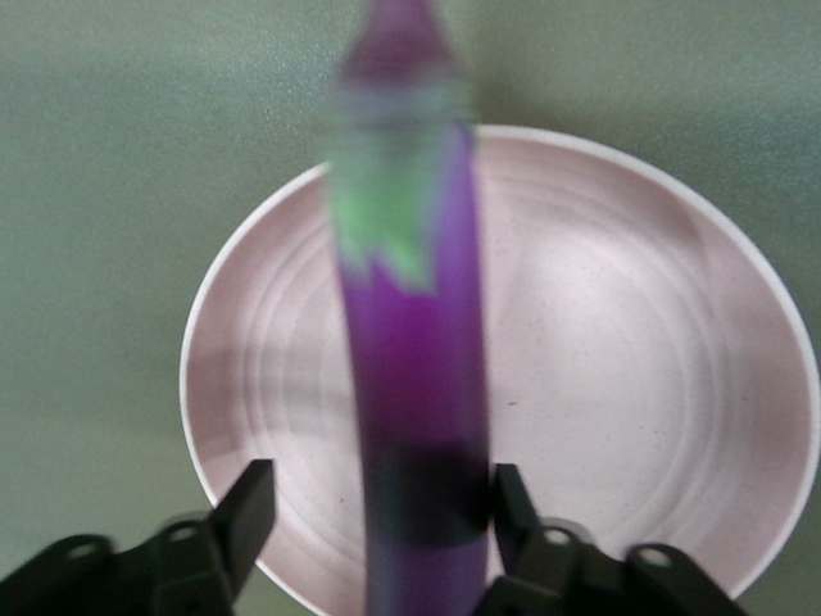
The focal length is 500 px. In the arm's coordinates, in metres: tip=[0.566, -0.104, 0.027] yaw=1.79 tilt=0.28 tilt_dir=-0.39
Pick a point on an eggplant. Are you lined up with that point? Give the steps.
Eggplant: pixel (411, 348)
Going straight down, the gripper lands at: (383, 501)
Error right in the image ≈ 0.012 m
Error up in the image ≈ 0.060 m
Image right, in the arm's axes = (cos(yaw), sin(yaw)) = (cos(1.79), sin(1.79)) = (-0.217, 0.976)
Image up, in the arm's axes = (-sin(yaw), cos(yaw)) = (-0.976, -0.217)
Move = error right × image right + error up × image up = 0.012 × (-0.217, 0.976) + 0.060 × (-0.976, -0.217) = (-0.061, -0.001) m
New position = tip + move = (0.566, -0.104) + (-0.061, -0.001) = (0.505, -0.105) m
Distance to move = √((-0.061)² + (-0.001)²) = 0.061 m
Lined up (within 0.02 m)? 0.061 ≥ 0.02, so no
